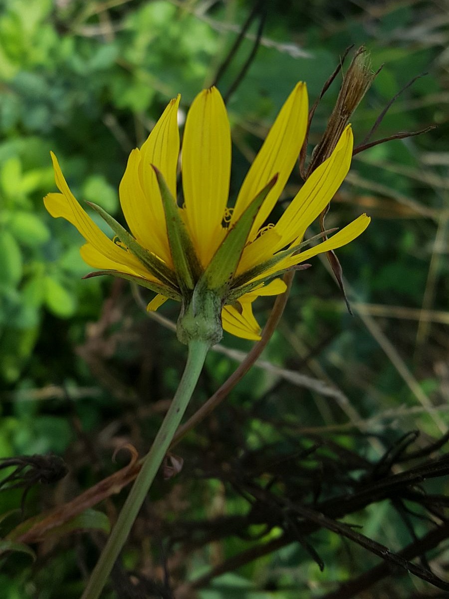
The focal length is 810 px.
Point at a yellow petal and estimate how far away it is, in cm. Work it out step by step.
Location: (206, 171)
Opposite edges: (204, 266), (210, 87)
Span in the image = sqrt((210 - 204)**2 + (266 - 87)**2) = 179 px
Actual span ~ 2.6 cm
Distance from the camera = focal length * actual span / span in the image = 810 * 2.6 / 179 = 11.8 cm
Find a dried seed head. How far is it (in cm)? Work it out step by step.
Location: (344, 105)
Opposite edges: (308, 174), (365, 51)
Span in the image = sqrt((365 - 308)**2 + (174 - 51)**2) = 136 px
Actual span ~ 1.9 cm
Distance from the camera = focal length * actual span / span in the image = 810 * 1.9 / 136 = 11.3 cm
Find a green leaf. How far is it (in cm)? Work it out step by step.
Location: (179, 240)
Opposite edges: (153, 166), (192, 288)
Span in the image = sqrt((192 - 153)**2 + (288 - 166)**2) = 128 px
Actual span ~ 1.8 cm
Distance from the camera = focal length * actual span / span in the image = 810 * 1.8 / 128 = 11.4 cm
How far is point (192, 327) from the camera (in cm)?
11.5
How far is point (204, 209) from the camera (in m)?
0.116
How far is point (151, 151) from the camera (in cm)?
11.9
